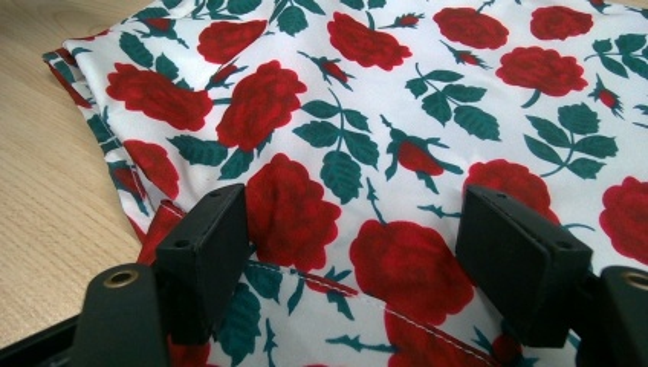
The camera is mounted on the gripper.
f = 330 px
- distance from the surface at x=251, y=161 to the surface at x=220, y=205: 3.9 centimeters
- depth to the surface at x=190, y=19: 16.0 centimeters
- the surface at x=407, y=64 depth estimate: 14.4 centimeters
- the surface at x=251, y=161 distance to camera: 11.5 centimeters
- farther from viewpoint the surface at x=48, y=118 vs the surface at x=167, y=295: the surface at x=48, y=118
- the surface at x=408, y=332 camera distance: 8.0 centimeters
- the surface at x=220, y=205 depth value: 7.8 centimeters
